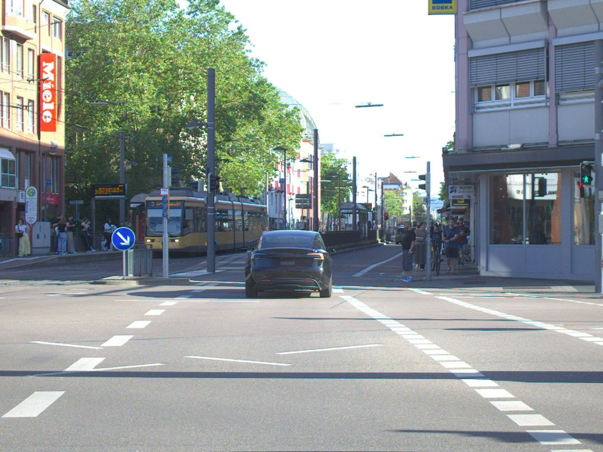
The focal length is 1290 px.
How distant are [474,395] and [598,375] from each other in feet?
5.71

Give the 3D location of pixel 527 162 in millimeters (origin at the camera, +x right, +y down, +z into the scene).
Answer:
(6427, -1784, 36721)

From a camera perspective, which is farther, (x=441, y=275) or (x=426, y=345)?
(x=441, y=275)

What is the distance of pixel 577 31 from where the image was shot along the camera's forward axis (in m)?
36.0

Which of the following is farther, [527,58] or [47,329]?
[527,58]

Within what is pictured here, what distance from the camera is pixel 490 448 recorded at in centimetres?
828

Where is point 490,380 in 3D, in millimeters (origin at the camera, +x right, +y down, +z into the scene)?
(1739, 1415, 11844)

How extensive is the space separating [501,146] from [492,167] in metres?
0.83

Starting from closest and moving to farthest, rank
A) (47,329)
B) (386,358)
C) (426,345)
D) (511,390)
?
(511,390), (386,358), (426,345), (47,329)

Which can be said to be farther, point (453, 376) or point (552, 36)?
point (552, 36)

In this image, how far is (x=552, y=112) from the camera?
36.9 m

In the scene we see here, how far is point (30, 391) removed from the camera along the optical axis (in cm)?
1159

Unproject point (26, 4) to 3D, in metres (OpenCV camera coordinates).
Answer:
(-16.55, -13.27, 77.86)

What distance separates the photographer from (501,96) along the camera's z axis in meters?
39.2

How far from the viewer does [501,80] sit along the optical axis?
38.2 metres

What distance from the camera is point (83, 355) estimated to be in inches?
588

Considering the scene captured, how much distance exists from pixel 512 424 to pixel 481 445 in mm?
867

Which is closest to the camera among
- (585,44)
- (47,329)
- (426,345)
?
(426,345)

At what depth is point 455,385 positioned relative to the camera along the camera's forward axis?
37.9 feet

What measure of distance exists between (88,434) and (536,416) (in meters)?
3.31

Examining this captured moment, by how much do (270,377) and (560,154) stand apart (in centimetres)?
2483

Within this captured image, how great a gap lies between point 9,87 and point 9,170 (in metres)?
5.65

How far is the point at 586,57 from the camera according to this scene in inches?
1403
